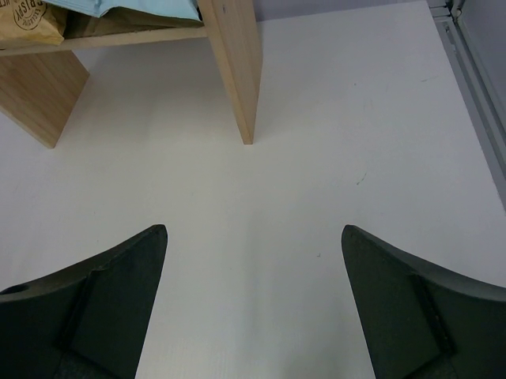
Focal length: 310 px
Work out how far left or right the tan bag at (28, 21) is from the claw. left: 23.8 centimetres
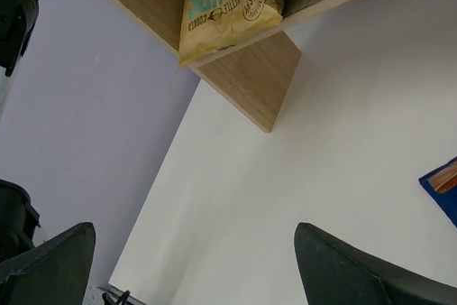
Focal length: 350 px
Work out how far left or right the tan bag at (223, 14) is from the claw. right: 3.7 centimetres
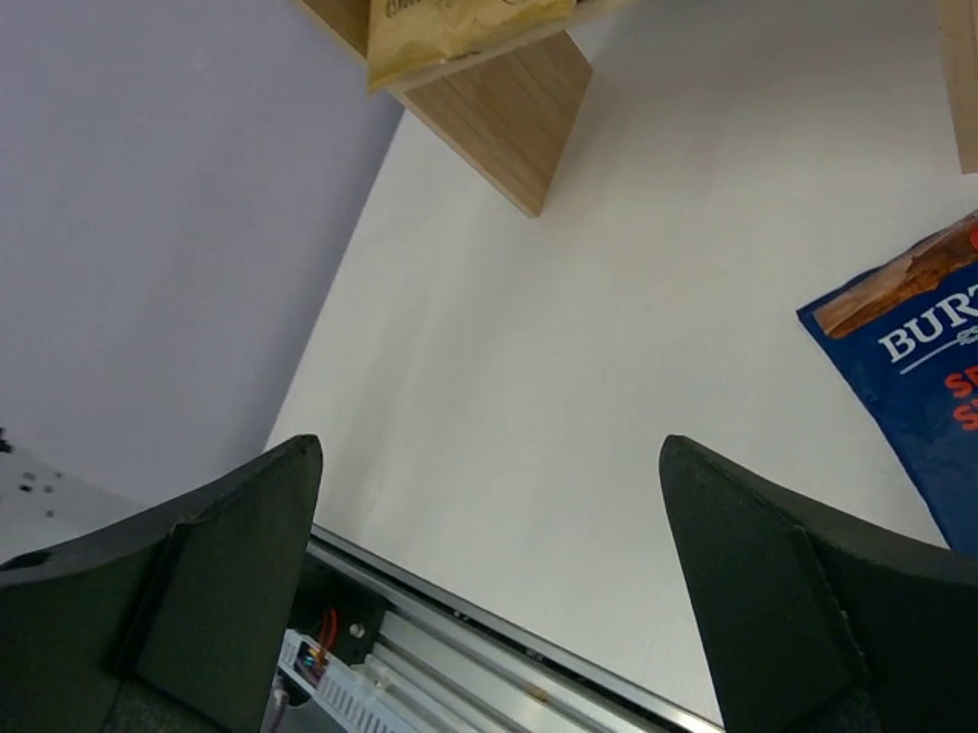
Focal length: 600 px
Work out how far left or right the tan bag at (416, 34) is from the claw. left: 5.2 centimetres
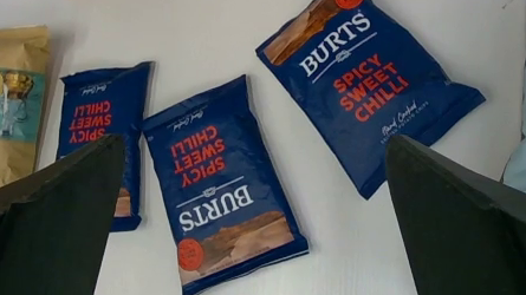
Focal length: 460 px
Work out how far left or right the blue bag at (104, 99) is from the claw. left: 17.8 centimetres
